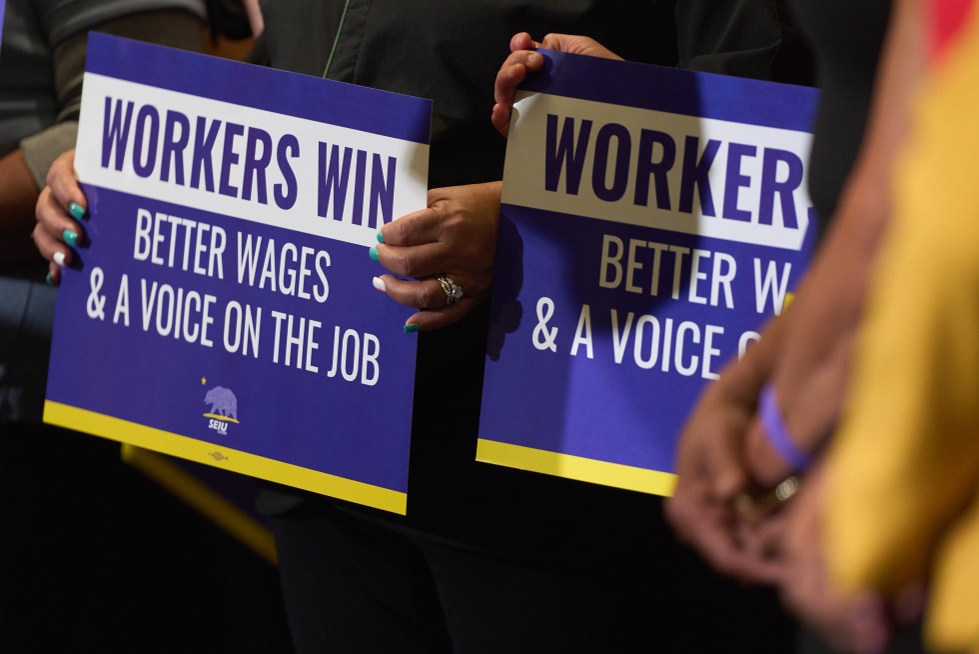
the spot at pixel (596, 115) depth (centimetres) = 124.5
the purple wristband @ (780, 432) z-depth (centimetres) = 88.3
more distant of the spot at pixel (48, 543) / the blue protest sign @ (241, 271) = spot at pixel (48, 543)
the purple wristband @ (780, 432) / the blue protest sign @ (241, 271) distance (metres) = 0.602
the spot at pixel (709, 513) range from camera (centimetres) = 90.4
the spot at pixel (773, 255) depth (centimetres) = 122.5
